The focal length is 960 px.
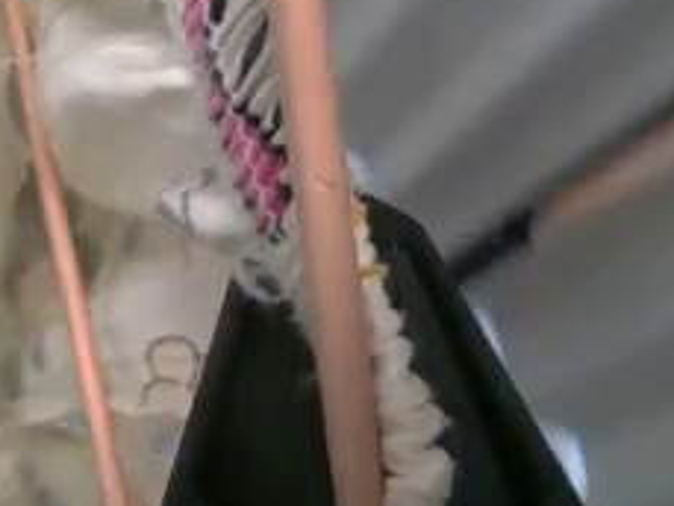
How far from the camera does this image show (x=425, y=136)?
4.767 ft

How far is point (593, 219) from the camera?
130.1 centimetres

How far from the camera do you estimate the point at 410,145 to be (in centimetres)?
147.7

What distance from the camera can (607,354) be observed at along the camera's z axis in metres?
1.406

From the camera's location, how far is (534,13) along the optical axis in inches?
49.49

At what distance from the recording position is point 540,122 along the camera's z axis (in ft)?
4.276

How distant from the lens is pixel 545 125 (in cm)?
130.1

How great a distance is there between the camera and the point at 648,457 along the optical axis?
4.750ft
